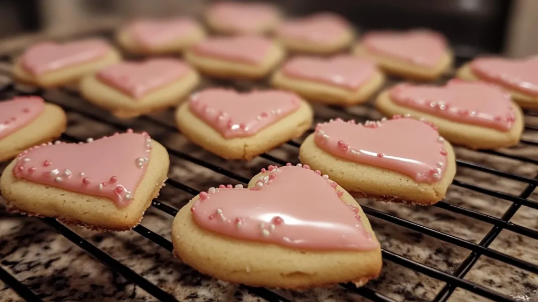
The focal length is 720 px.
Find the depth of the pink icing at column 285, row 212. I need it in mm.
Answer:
It's roughly 244mm from the lens.
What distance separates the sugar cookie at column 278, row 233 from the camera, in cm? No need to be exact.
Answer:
Approximately 24cm.
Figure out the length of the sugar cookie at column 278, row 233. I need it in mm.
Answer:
68mm end to end.
